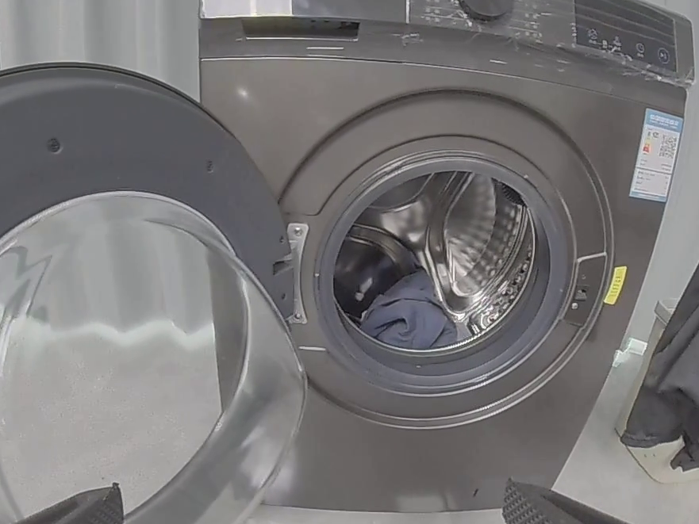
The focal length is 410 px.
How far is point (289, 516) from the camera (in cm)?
67.5
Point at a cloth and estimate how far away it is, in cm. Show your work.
Pixel: (408, 316)
Endpoints: (388, 289), (419, 350)
Size in the image = sqrt((419 - 388)^2 + (350 - 289)^2) = 68 px
True size ≈ 10.9 cm
Distance from the camera = focal length * true size / size in the image = 410 * 10.9 / 68 = 65.7 cm
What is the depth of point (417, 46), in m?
0.371
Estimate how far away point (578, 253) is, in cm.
46.2
